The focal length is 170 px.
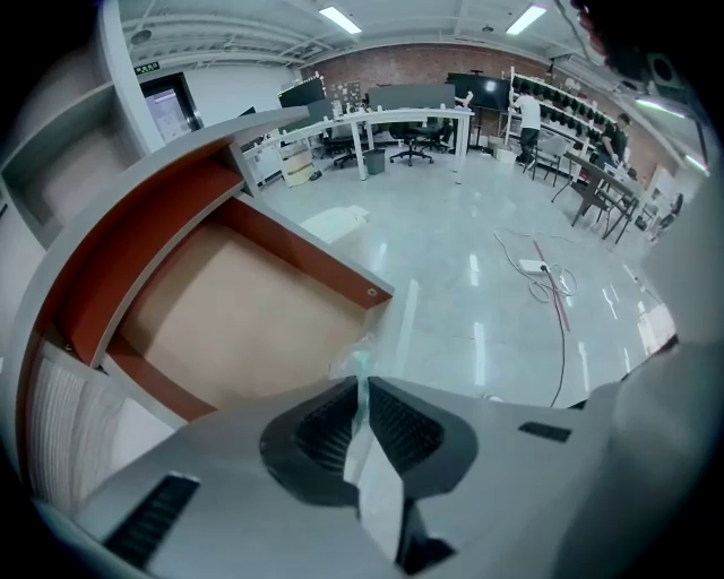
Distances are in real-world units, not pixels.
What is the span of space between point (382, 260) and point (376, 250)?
0.372ft

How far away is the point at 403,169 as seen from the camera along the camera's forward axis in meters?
2.075

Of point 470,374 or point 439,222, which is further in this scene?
point 439,222

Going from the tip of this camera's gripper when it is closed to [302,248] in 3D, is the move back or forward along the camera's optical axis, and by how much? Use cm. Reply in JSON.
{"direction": "forward", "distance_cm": 6.4}

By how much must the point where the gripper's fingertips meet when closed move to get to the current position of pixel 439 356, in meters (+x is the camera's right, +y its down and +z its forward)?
(0.295, 0.202, 0.491)

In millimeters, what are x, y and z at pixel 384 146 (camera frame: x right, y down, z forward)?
(531, -3381, 3234)

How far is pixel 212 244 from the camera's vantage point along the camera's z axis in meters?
0.149

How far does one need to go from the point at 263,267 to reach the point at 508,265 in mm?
1154

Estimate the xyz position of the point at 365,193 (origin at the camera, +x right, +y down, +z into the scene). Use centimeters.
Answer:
(5.1, -104.8, 167.9)

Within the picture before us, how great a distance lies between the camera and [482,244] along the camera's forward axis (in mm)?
931

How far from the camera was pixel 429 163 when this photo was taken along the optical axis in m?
2.151

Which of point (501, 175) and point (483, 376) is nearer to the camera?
point (483, 376)

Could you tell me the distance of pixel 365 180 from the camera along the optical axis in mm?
1962

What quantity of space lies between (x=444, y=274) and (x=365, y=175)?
197.5 centimetres

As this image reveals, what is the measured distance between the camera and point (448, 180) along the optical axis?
1.651m

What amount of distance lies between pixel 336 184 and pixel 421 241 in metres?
1.660

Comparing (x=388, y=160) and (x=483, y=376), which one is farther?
(x=388, y=160)

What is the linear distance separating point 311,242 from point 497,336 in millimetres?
791

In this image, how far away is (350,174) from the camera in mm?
2242

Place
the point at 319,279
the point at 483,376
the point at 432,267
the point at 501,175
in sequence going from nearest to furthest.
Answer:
the point at 319,279 → the point at 483,376 → the point at 432,267 → the point at 501,175

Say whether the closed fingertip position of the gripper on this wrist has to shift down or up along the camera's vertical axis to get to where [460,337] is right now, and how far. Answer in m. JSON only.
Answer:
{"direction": "down", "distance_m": 0.138}

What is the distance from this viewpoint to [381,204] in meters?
1.469

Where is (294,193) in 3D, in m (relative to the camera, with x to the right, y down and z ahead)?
(-0.975, -1.429, 2.199)

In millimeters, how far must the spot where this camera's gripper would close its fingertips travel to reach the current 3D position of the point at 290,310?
120

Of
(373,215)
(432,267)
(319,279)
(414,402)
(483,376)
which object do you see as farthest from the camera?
(373,215)

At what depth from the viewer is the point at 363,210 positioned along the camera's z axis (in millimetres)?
603
